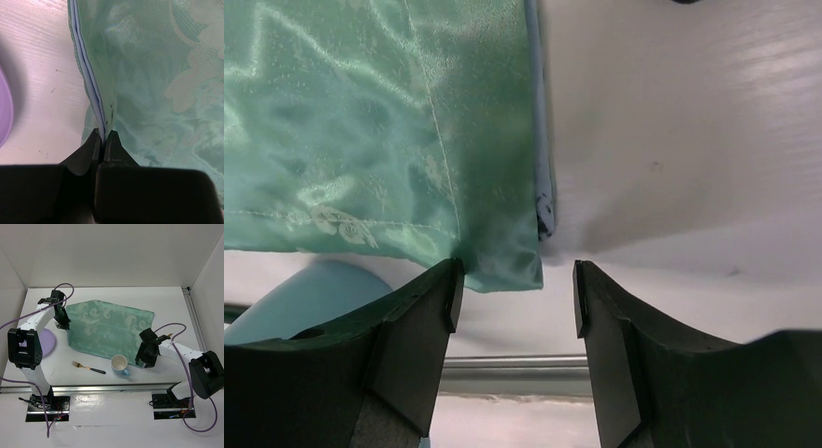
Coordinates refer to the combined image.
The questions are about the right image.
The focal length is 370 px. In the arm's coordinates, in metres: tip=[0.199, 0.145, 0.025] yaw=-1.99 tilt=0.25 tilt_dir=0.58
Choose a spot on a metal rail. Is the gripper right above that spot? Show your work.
Metal rail: pixel (515, 374)
Where the gripper would land: (520, 256)
Gap right in the picture ≈ -0.009 m
Gap up in the picture ≈ -0.132 m
Picture right, in the arm's axes = (cos(yaw), sin(yaw)) = (cos(-1.99), sin(-1.99)) = (-0.407, -0.913)
Picture up, in the arm's axes = (-sin(yaw), cos(yaw)) = (0.913, -0.407)
Move = gap right × picture right + gap up × picture up = -0.009 × (-0.407, -0.913) + (-0.132) × (0.913, -0.407) = (-0.117, 0.062) m
New position = tip + move = (0.199, 0.145) + (-0.117, 0.062) = (0.082, 0.207) m
Length of the move = √((-0.117)² + 0.062²) = 0.132 m
Lined up (within 0.02 m)? 0.132 ≥ 0.02, so no
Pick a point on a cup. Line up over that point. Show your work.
Cup: pixel (318, 294)
Where the gripper would land: (520, 256)
Gap right in the picture ≈ -0.097 m
Gap up in the picture ≈ -0.030 m
Picture right, in the arm's axes = (cos(yaw), sin(yaw)) = (cos(-1.99), sin(-1.99)) = (-0.407, -0.913)
Picture up, in the arm's axes = (-sin(yaw), cos(yaw)) = (0.913, -0.407)
Move = gap right × picture right + gap up × picture up = -0.097 × (-0.407, -0.913) + (-0.030) × (0.913, -0.407) = (0.012, 0.101) m
New position = tip + move = (0.199, 0.145) + (0.012, 0.101) = (0.211, 0.246) m
Length of the move = √(0.012² + 0.101²) = 0.102 m
Lined up already (within 0.02 m)? 0.102 ≥ 0.02, so no
